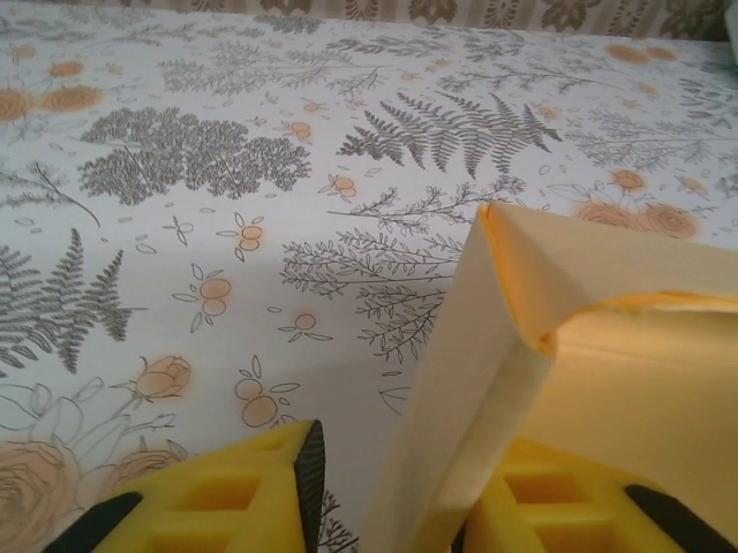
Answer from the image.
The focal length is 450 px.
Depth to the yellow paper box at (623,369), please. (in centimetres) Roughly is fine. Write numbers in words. eleven centimetres
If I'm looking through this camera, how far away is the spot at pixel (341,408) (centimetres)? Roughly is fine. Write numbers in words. seventeen centimetres
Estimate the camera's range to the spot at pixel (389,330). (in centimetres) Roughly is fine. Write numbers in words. nineteen centimetres
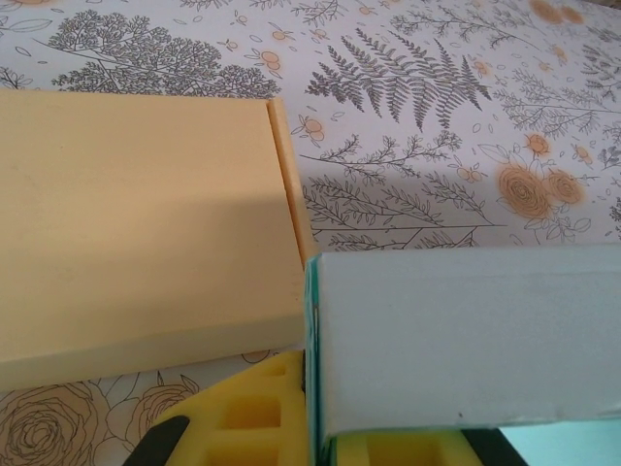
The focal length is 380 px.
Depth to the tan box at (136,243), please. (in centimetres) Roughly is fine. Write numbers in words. thirteen centimetres
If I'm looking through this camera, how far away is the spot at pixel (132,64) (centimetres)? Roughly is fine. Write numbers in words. twenty-one centimetres
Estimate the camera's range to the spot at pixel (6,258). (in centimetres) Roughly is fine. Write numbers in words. twelve centimetres
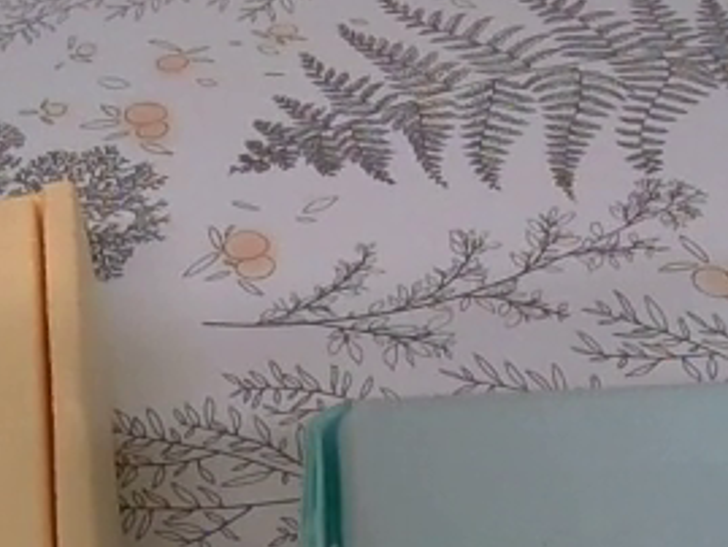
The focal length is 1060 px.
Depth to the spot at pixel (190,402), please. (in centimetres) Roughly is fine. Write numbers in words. twenty-one centimetres
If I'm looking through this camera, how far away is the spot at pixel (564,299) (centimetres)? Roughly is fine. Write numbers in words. twenty-three centimetres
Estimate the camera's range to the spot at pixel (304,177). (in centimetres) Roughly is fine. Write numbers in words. twenty-six centimetres
